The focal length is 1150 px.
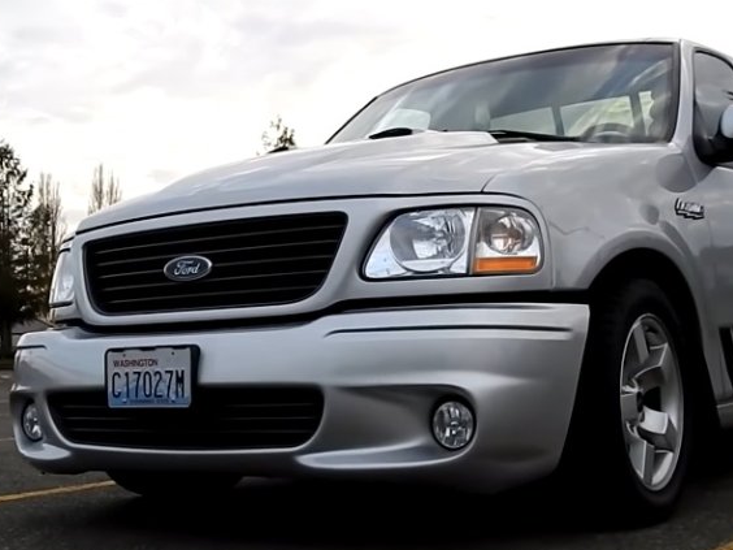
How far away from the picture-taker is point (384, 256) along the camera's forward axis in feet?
10.0

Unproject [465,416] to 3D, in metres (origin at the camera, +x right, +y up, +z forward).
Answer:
(0.25, -0.36, 2.93)

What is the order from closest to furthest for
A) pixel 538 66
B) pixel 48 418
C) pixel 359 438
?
pixel 359 438, pixel 48 418, pixel 538 66

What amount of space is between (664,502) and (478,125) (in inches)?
65.5

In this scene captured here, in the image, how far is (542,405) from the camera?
2.98 meters

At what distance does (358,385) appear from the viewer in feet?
9.62

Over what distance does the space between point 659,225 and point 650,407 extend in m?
0.56

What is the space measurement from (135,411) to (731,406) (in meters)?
2.03

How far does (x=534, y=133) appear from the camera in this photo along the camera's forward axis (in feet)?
13.6

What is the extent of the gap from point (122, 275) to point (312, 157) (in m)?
0.69

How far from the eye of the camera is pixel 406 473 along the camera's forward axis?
294 centimetres

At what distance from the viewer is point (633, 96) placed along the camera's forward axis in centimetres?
426

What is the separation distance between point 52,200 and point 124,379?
53.0 meters

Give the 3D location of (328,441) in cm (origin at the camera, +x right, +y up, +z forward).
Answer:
(-10, -43, 300)

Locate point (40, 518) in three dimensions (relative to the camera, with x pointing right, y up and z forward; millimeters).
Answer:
(-1105, -824, 3877)

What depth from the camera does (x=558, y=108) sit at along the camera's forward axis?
4.31 metres

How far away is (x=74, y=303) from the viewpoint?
3.63m

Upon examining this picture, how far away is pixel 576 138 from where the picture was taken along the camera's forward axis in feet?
13.3

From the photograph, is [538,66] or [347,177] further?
[538,66]

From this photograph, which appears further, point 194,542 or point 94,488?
point 94,488

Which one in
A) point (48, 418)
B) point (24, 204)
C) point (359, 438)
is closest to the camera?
point (359, 438)

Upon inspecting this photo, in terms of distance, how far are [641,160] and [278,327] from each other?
133 centimetres
